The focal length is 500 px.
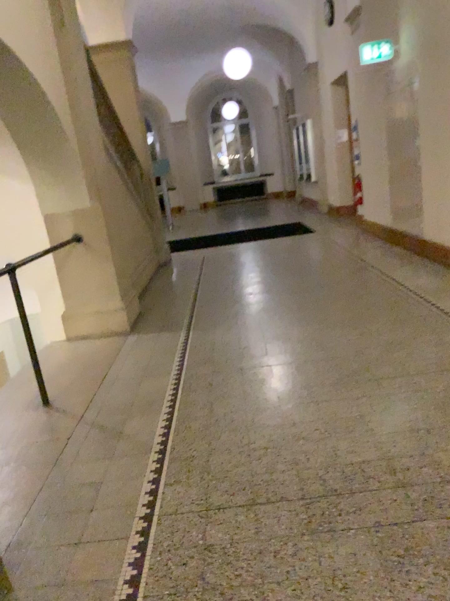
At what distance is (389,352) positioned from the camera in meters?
3.31

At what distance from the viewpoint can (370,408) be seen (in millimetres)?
2631

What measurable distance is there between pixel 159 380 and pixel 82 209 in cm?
185

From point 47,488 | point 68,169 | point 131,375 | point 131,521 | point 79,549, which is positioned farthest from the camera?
point 68,169

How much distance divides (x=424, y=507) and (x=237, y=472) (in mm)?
796

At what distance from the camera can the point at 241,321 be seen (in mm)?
4355

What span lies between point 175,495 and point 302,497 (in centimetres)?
55

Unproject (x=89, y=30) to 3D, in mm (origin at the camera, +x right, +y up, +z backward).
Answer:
(-1338, 2609, -4938)

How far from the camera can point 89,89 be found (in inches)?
176

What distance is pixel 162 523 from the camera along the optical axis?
1992mm

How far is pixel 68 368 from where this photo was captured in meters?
3.86

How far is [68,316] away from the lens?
460 centimetres

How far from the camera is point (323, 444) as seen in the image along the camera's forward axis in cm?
238

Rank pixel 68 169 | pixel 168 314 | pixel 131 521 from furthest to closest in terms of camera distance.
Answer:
pixel 168 314 → pixel 68 169 → pixel 131 521

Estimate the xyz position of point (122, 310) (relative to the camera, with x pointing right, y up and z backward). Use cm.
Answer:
(-94, -15, -461)

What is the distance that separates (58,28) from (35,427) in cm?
307

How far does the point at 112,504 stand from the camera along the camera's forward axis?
2.15 metres

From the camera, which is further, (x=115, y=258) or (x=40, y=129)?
(x=115, y=258)

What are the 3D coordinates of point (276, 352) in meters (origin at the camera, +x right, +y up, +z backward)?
(0.38, -0.42, -3.59)

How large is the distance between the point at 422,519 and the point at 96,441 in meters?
1.67

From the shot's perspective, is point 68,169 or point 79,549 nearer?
point 79,549

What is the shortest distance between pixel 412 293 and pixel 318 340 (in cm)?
130

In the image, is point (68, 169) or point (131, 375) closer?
point (131, 375)
